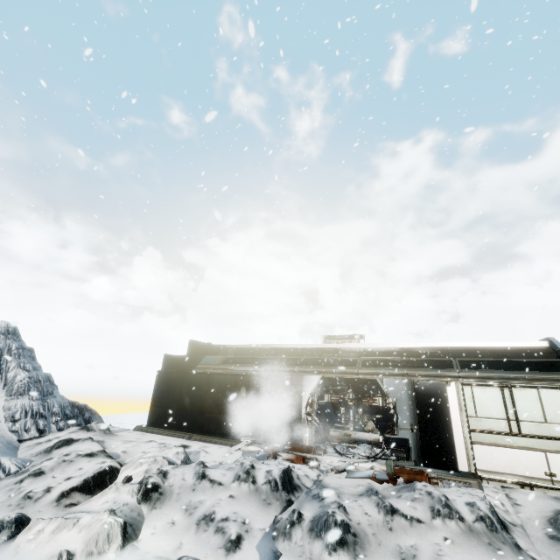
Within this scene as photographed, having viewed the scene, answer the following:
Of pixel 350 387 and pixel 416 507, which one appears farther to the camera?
pixel 350 387

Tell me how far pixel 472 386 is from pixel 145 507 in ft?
34.2

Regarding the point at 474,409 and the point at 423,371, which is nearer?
the point at 474,409

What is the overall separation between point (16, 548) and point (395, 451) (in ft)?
45.3

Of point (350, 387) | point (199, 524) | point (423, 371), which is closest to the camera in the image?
point (199, 524)

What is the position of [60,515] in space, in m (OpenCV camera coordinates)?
(-5.17, 5.57, 6.61)

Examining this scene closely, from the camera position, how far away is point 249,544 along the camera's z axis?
232 inches

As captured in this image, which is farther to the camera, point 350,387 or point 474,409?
point 350,387

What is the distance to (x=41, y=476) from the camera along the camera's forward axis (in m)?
8.03

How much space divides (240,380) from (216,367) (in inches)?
76.9

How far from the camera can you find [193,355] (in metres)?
16.2

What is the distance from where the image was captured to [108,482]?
312 inches

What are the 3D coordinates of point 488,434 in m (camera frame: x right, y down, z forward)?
(6.64, 4.91, 8.91)

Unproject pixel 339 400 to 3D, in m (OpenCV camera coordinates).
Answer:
(3.74, 7.51, 17.48)

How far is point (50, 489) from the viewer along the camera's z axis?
740 cm

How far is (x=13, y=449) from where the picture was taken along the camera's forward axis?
10461 mm

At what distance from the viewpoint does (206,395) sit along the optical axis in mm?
13688

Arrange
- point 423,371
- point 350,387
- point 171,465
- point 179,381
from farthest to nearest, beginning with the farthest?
point 350,387 > point 179,381 > point 423,371 > point 171,465

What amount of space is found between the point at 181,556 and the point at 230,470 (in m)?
2.41

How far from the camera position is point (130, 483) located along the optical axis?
7.71 meters

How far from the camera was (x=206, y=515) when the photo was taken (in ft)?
21.3

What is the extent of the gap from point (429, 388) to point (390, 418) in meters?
8.70

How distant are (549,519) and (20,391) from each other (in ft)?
61.6
